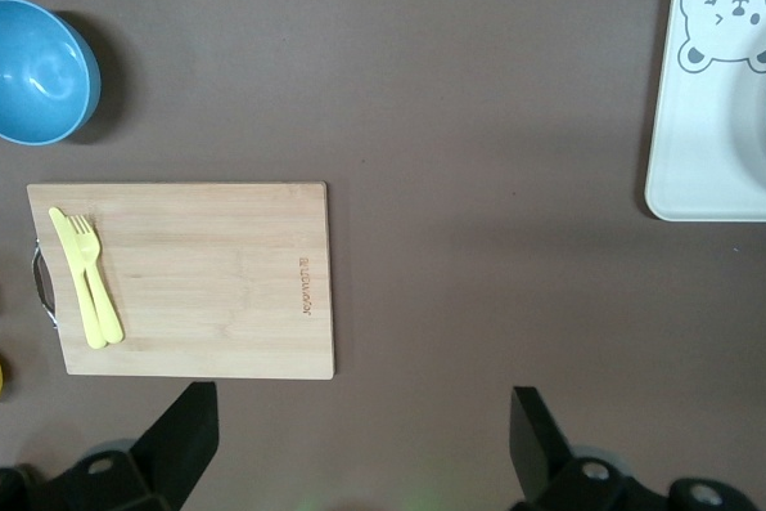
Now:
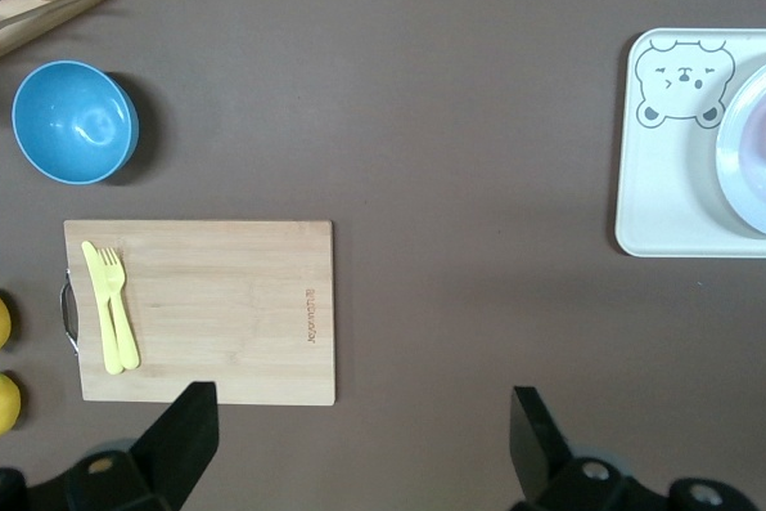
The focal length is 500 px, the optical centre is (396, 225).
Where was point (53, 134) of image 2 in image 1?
[2, 86]
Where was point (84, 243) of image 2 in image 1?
[51, 210]
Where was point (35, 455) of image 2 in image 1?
[24, 428]
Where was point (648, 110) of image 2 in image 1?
[692, 51]
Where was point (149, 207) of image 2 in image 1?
[121, 169]
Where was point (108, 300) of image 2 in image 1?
[84, 271]
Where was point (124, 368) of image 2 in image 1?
[107, 342]
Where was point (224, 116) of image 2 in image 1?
[198, 63]
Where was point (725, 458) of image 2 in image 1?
[748, 431]
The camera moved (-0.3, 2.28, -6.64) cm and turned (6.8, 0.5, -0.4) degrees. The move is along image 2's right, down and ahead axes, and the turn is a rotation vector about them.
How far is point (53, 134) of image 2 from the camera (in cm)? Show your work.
In image 1: (2, 86)
Lens distortion: small
Without the rotation = (2, 86) rotated by (-6.8, -0.5, 0.4) degrees = (6, 145)
Shift in x = 6 - 53 = -47 px
Pixels from centre = 6 - 396 = -390 px
Depth = (focal length · move right - pixels from centre · move ahead) / shift = (500 · (-0.3) - (-390) · (-6.64)) / (-47) = (-150 - 2589.6) / (-47) = -2739.6 / (-47) = 58.3 cm
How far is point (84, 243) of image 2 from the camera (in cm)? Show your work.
In image 1: (51, 210)
Lens distortion: small
Without the rotation = (51, 210) rotated by (-6.8, -0.5, 0.4) degrees = (43, 267)
Shift in x = 43 - 84 = -41 px
Pixels from centre = 43 - 396 = -353 px
Depth = (focal length · move right - pixels from centre · move ahead) / shift = (500 · (-0.3) - (-353) · (-6.64)) / (-41) = (-150 - 2343.92) / (-41) = -2493.92 / (-41) = 60.8 cm
